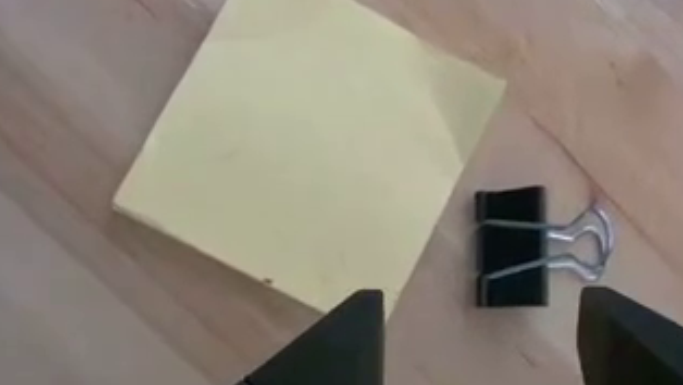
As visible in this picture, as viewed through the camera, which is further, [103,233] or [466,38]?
[466,38]

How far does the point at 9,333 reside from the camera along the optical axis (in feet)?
0.600

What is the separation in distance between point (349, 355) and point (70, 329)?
125 millimetres

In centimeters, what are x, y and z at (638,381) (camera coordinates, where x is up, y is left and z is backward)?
(-2.3, -3.6, -8.1)

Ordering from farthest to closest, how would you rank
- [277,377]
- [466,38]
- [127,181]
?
[466,38] > [127,181] > [277,377]

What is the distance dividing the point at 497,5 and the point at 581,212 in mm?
67

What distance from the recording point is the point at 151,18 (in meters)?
0.201

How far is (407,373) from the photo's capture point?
0.621 feet

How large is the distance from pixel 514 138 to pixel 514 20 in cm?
3.7

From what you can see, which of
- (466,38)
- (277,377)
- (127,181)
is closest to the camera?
(277,377)

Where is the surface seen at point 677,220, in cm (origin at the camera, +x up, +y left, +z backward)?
(-0.8, -10.2, -20.5)

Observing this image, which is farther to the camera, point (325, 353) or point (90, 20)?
point (90, 20)

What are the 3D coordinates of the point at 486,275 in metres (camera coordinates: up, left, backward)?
(-0.023, -0.040, -0.191)

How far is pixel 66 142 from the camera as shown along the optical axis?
0.632ft

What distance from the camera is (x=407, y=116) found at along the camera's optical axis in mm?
189

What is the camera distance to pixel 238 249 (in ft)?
0.604

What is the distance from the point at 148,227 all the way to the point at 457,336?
87mm

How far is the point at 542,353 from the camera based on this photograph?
0.635ft

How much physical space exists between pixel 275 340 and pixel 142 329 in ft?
0.108

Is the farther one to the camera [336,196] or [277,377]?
[336,196]

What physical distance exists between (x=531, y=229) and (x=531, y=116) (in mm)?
38

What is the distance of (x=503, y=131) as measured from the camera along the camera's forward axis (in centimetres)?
20.5

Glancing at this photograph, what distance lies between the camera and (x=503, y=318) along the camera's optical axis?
0.638ft
